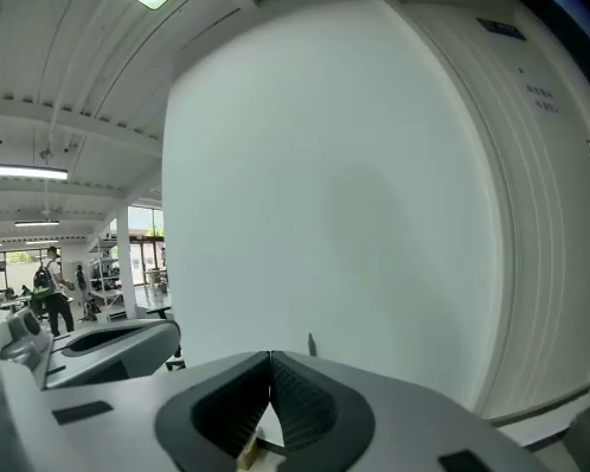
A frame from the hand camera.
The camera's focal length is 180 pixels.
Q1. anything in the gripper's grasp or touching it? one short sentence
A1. The dark fingertips look closed together at the tips, with no object clearly held, though a small yellowish thing is visible down between them.

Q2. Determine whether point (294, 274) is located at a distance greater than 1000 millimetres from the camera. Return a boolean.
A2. False

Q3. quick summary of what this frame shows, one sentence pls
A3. A wide-angle view over grey and black gripper parts facing a large plain pale panel, with a workshop-like room and a person wearing a backpack off to the left.

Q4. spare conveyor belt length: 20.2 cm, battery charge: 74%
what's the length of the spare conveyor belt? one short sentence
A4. The spare conveyor belt is 20.2 cm long.

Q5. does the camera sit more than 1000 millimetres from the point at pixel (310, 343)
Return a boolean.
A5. False

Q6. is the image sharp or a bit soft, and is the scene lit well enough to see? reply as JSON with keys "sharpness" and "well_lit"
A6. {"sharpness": "a bit soft", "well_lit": true}

